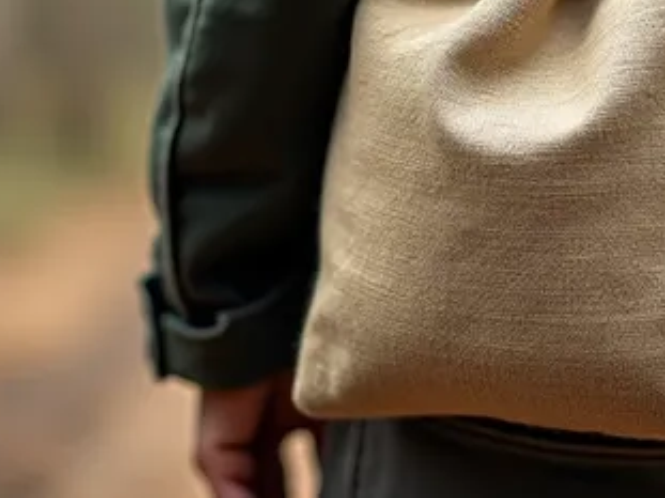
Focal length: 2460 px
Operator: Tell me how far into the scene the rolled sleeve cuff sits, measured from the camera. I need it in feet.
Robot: 4.7 ft
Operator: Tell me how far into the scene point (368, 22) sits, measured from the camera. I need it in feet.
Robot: 4.4 ft
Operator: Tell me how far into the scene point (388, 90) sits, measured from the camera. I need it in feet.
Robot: 4.3 ft
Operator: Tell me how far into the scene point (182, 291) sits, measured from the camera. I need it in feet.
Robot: 4.7 ft
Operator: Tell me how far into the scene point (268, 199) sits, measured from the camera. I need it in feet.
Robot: 4.6 ft
